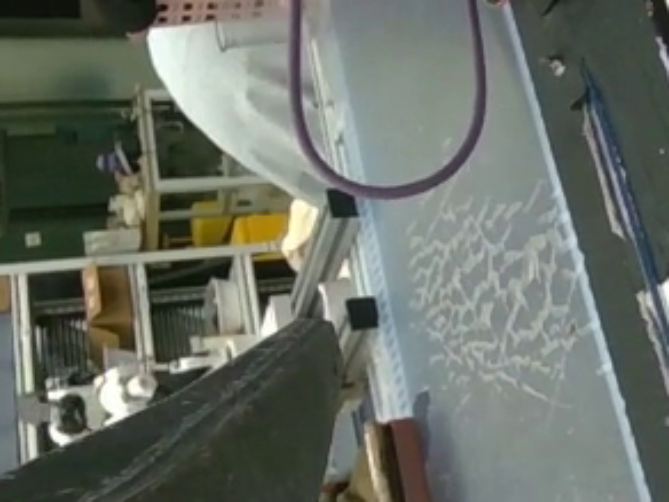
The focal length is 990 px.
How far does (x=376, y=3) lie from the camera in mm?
802

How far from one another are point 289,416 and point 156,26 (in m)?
0.93

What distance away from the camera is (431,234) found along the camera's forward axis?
71.1 centimetres

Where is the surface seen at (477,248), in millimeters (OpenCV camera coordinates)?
(91, -1, 624)

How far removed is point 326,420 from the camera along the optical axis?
14.9cm

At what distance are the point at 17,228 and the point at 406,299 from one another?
461.3 cm

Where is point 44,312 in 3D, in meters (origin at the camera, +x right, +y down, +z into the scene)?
(-0.986, 0.216, 3.873)

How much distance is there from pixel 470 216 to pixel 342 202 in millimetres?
294

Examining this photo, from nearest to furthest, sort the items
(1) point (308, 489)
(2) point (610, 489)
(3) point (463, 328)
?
(1) point (308, 489) < (2) point (610, 489) < (3) point (463, 328)

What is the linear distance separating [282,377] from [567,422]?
417mm

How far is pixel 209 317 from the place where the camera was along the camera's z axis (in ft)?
13.30

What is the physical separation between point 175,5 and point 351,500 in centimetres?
54.4

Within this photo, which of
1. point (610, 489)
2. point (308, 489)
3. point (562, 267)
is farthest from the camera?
point (562, 267)

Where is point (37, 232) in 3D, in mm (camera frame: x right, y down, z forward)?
(-1343, -92, 5142)

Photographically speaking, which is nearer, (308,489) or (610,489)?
(308,489)

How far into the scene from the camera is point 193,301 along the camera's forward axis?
4.08 meters

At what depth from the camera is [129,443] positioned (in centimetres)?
10.4

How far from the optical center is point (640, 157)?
1.380 ft

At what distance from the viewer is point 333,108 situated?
38.15 inches

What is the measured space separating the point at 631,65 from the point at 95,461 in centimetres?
36.8

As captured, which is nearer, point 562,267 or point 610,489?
point 610,489

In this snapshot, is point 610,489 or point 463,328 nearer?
point 610,489

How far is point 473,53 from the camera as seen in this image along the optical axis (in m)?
0.59
